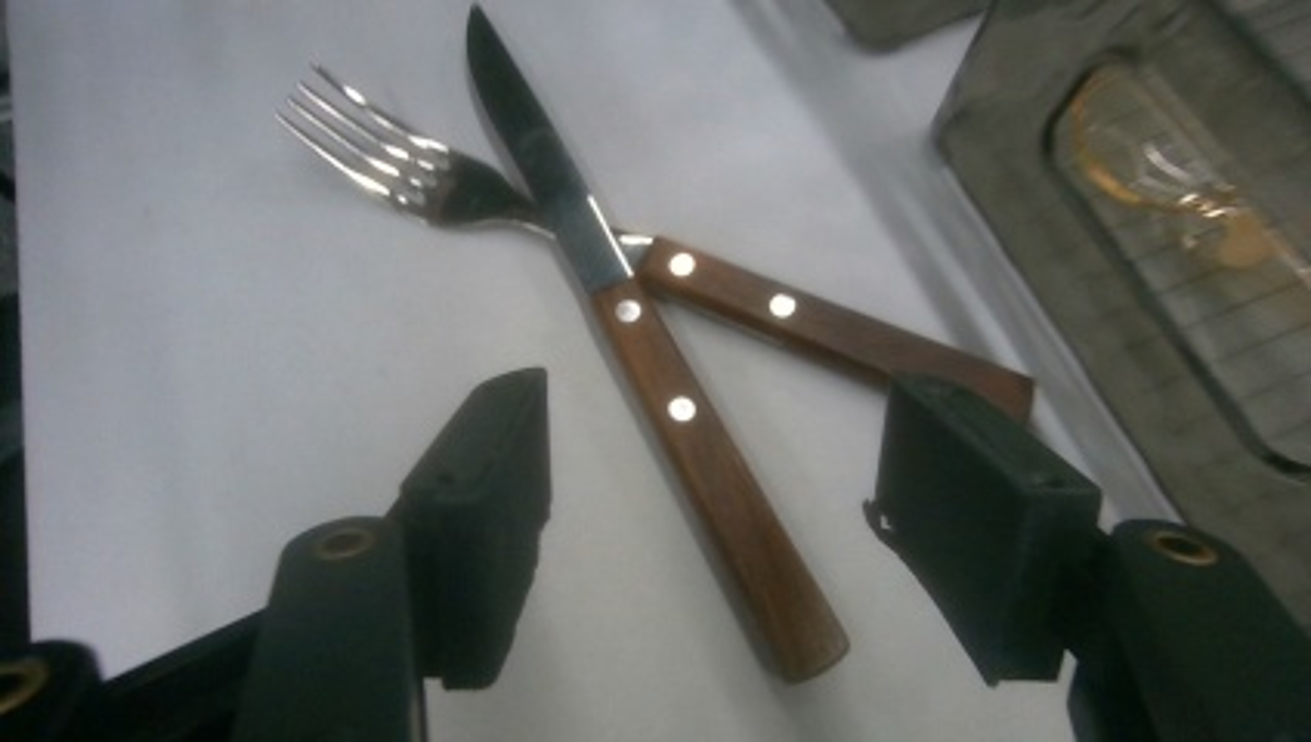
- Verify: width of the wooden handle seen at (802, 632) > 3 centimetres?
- no
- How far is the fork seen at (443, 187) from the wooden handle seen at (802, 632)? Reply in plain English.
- approx 14.6 centimetres
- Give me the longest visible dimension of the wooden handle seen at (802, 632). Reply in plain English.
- Roughly 9.5 centimetres at its longest.
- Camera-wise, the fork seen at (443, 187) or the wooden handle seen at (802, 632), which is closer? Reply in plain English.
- The wooden handle sits closer.
